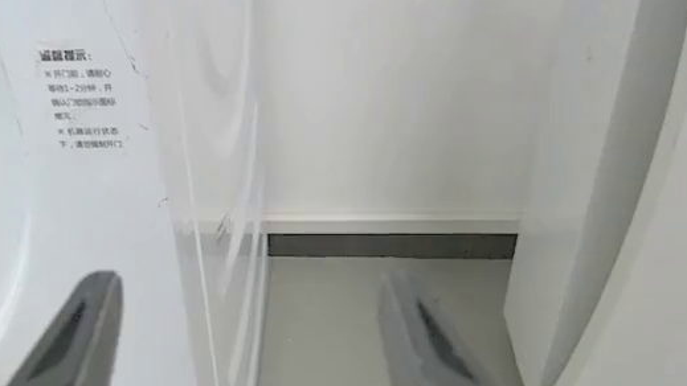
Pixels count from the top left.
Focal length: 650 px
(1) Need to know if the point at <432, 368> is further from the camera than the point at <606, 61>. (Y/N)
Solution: N
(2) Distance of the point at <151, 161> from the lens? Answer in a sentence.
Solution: The image puts the point at <151, 161> at a depth of 292 millimeters.
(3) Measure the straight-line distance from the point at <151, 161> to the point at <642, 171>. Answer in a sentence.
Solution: The Euclidean distance from the point at <151, 161> to the point at <642, 171> measures 387 millimeters.
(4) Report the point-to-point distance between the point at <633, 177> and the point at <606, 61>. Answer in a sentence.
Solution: distance from the point at <633, 177> to the point at <606, 61> is roughly 90 millimeters
